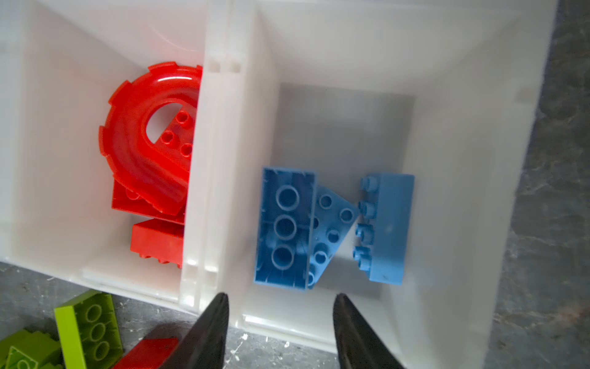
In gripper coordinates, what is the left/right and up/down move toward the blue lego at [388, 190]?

It's 6.0 cm right and 3.0 cm up.

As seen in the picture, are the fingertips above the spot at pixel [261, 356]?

Yes.

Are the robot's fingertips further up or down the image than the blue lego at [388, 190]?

In the image, the robot's fingertips appear further down.

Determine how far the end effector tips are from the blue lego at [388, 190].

8.2 cm, roughly.

